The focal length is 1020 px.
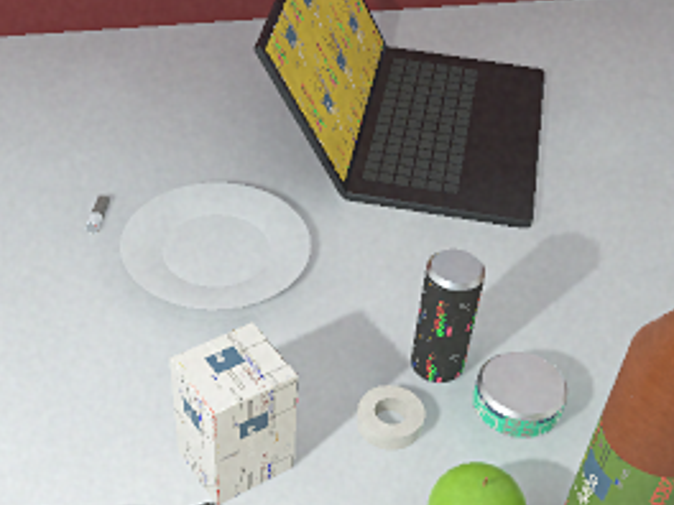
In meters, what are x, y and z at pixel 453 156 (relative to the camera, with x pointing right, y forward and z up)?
(0.138, 1.239, 0.112)

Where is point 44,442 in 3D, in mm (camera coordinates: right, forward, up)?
(-266, 906, -172)

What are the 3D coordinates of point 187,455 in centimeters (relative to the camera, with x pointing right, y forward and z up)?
(-13.3, 88.5, -17.9)

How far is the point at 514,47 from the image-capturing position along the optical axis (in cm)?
145.5

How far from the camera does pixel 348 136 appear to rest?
1223 mm

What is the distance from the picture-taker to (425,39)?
145.6cm

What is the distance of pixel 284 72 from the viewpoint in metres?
1.11

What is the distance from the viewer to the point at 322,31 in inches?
48.44

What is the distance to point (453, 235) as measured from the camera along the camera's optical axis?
115.2 cm

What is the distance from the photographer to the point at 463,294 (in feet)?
2.96

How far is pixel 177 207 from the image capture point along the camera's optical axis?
1.14 m

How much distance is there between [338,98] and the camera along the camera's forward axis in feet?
4.01
